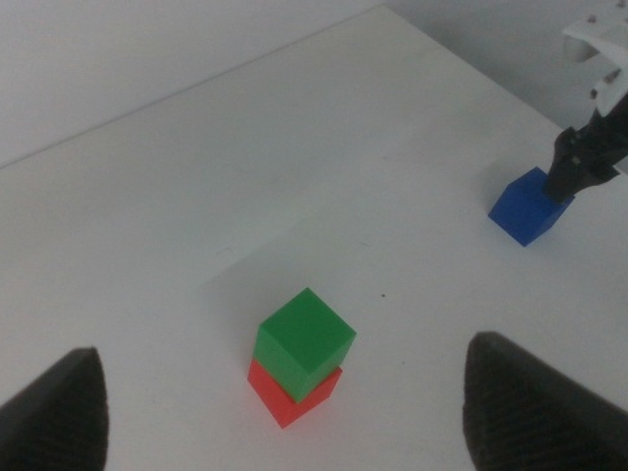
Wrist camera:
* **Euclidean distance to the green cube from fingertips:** 0.287m
